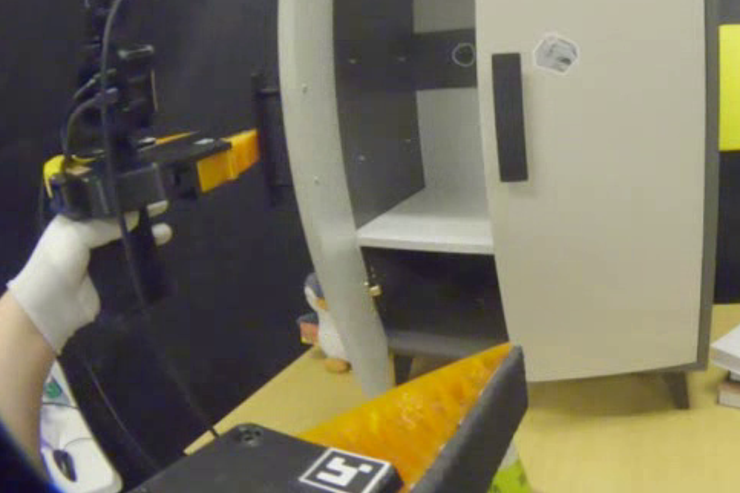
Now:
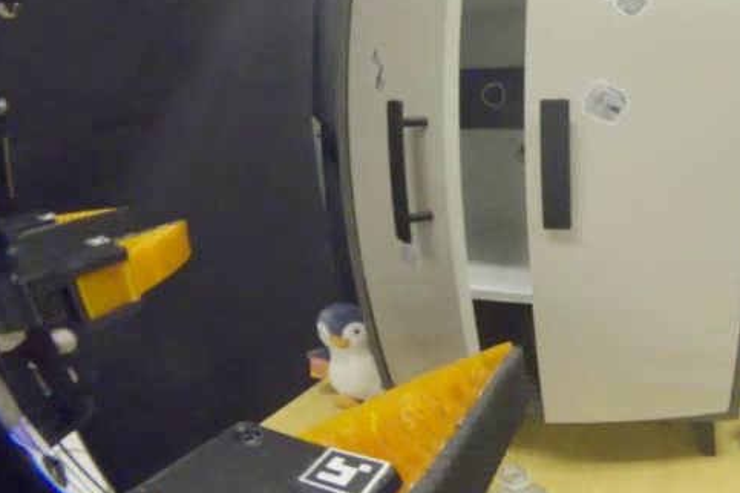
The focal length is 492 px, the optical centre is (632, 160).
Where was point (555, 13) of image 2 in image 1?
out of view
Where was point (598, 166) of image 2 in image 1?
[551, 118]
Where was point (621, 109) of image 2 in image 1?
[572, 61]
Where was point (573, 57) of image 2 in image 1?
[523, 12]
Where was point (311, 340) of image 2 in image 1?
[301, 305]
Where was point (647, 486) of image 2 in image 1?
[621, 437]
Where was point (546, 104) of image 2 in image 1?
[497, 59]
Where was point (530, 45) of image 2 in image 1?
[480, 3]
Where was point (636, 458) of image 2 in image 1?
[611, 409]
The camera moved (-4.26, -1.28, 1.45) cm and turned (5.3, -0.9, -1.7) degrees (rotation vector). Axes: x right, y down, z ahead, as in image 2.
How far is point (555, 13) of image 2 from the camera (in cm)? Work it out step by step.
Match in image 1: out of view, so can't triangulate
Depth ≈ 49.3 cm
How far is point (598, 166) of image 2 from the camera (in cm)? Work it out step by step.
Match in image 1: (551, 118)
Lens distortion: small
Corrected for the turn = (551, 118) rotated by (-5.3, 0.9, 1.7) degrees = (560, 161)
Shift in x = 560 - 598 = -38 px
Pixels from centre = 560 - 632 = -72 px
Depth = (focal length · move right - pixels from centre · move ahead) / shift = (492 · (-4.26) - (-72) · 1.45) / (-38) = (-2095.92 - (-104.4)) / (-38) = -1991.52 / (-38) = 52.4 cm
